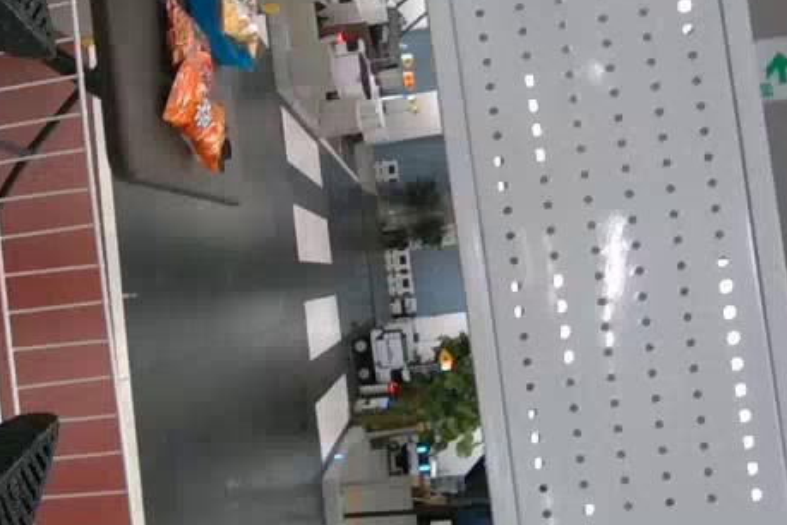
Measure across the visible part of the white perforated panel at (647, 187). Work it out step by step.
Actual size ≈ 18.7 cm
Endpoints: (459, 212), (770, 171)
Size in the image = √((770 − 459)² + (212 − 171)²) = 314 px
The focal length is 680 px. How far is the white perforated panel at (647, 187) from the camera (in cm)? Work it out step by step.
Depth = focal length × actual size ÷ size in the image = 680 × 18.7 ÷ 314 = 40.5 cm
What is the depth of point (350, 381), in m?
7.974
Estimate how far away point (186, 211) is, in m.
3.657
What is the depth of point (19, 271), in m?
2.112
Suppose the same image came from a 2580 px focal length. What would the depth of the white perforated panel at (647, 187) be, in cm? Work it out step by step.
Depth = focal length × actual size ÷ size in the image = 2580 × 18.7 ÷ 314 = 153.6 cm
